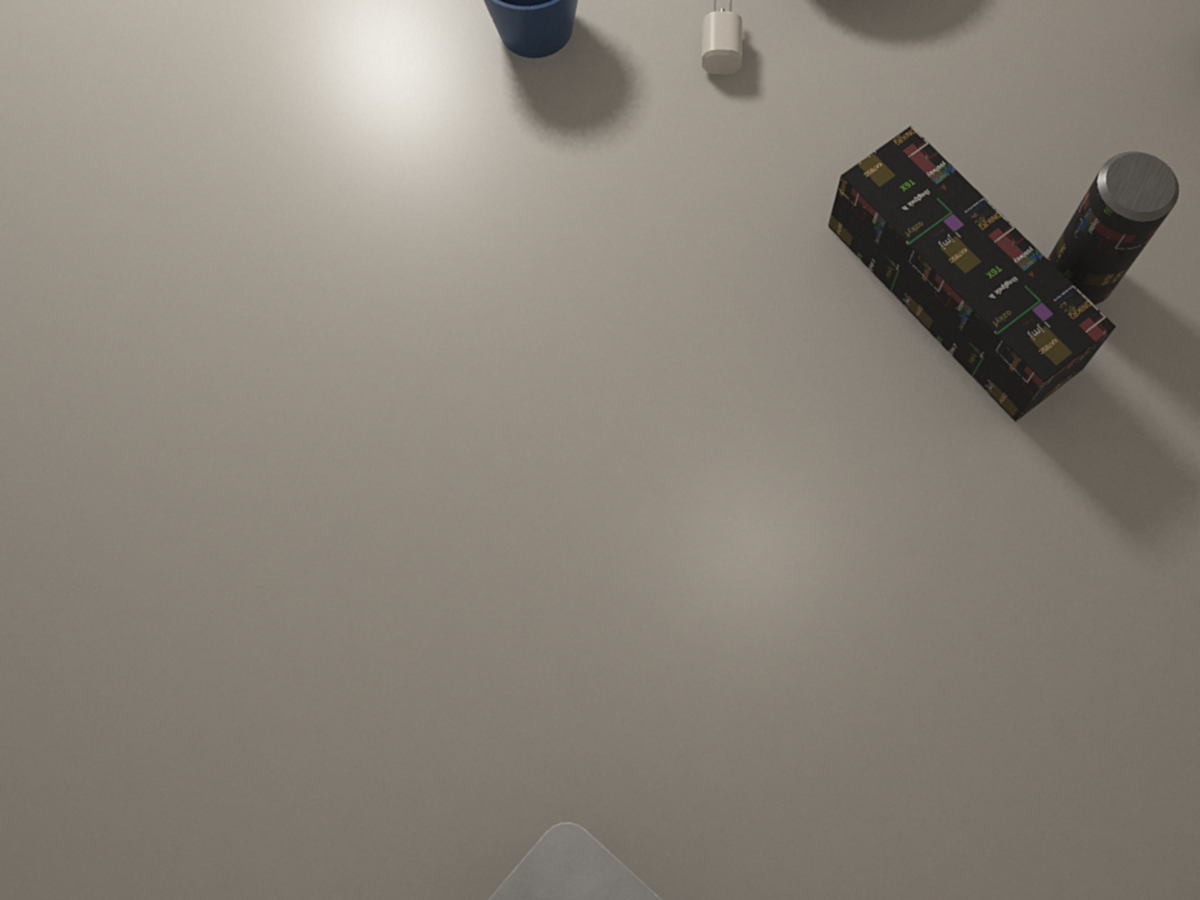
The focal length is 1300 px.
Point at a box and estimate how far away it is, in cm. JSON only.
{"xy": [966, 273], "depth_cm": 90.7}
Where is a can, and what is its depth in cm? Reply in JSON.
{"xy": [1115, 222], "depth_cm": 86.5}
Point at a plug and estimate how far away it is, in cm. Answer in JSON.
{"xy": [722, 41], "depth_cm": 103.4}
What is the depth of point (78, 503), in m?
0.95
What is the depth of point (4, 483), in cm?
95.8
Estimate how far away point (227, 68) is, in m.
1.08
